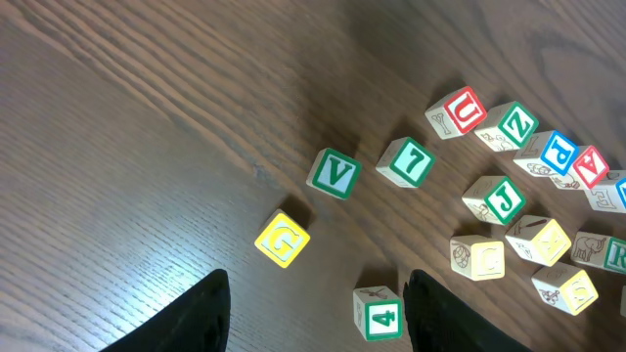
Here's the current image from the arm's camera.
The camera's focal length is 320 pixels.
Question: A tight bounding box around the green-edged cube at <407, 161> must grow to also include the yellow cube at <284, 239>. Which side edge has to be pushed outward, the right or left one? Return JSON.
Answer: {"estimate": "left"}

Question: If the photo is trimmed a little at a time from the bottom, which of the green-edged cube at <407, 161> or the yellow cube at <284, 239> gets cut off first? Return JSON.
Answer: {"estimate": "the yellow cube"}

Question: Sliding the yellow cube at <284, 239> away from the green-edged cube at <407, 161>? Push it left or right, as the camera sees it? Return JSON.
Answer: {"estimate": "left"}

